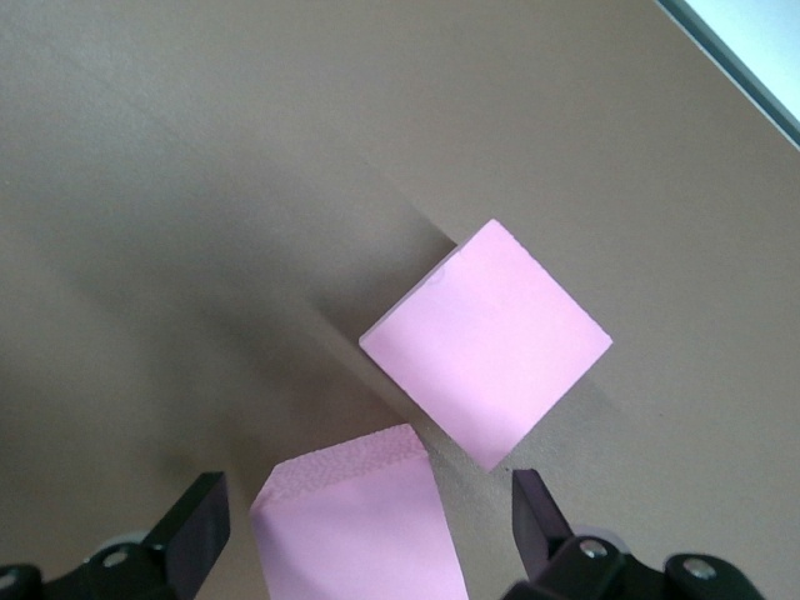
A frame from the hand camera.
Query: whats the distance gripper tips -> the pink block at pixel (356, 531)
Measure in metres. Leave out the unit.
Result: 0.020
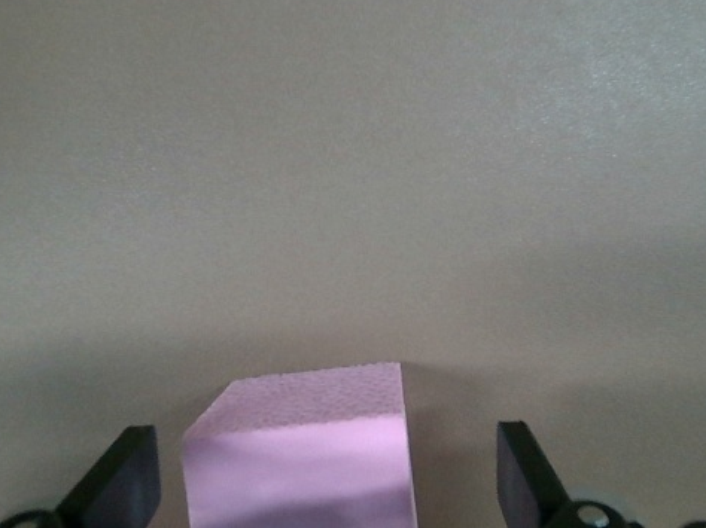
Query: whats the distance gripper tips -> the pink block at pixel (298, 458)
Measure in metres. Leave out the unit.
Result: 0.019
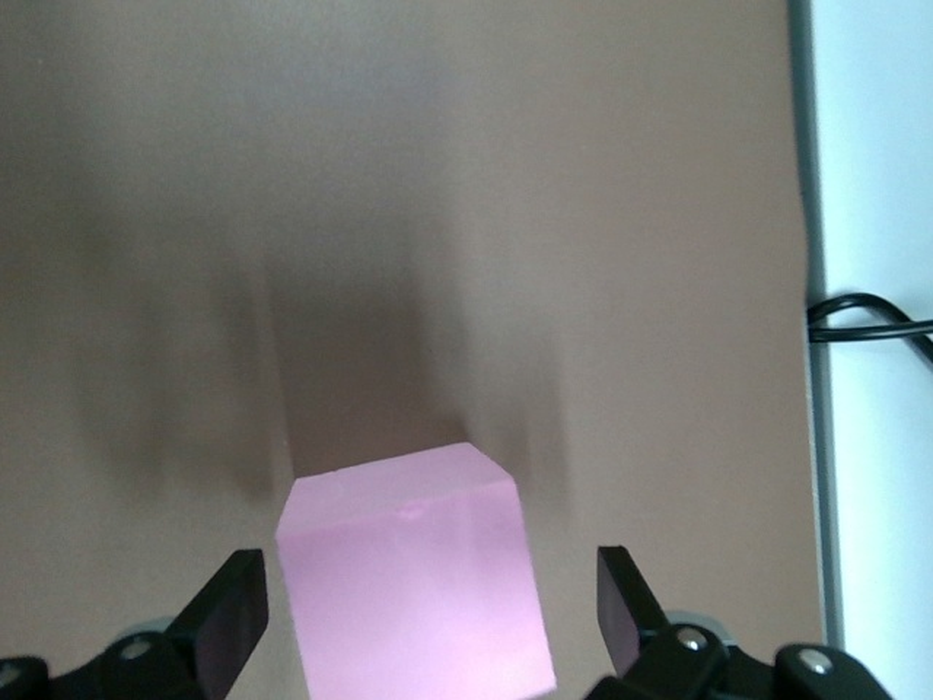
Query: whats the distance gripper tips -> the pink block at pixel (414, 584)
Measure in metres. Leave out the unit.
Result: 0.025
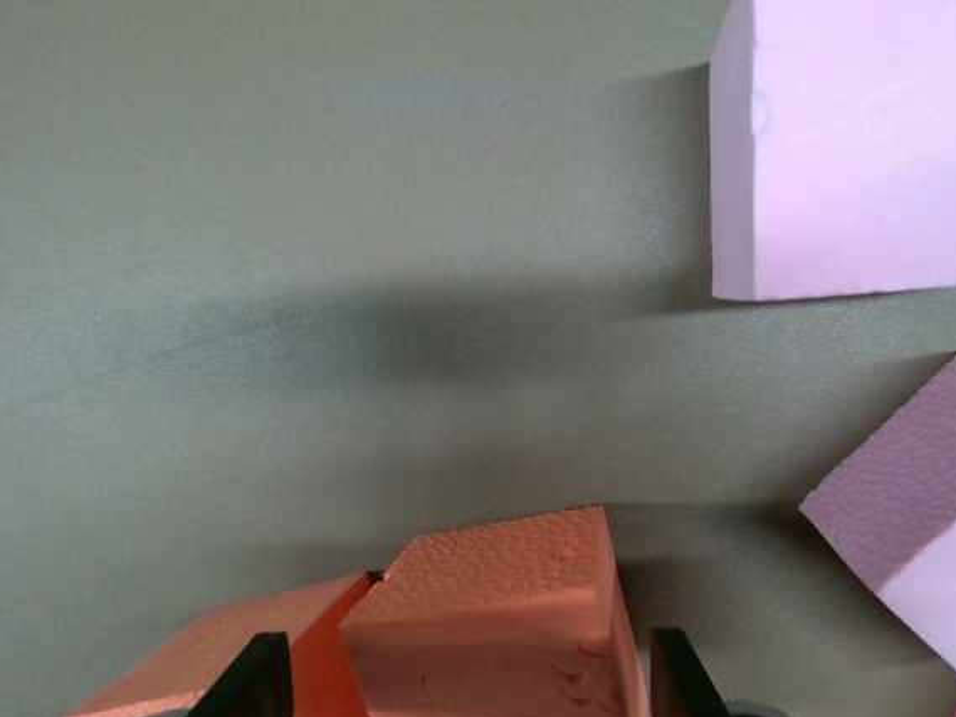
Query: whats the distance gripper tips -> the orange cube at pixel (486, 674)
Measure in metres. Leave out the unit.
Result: 0.022
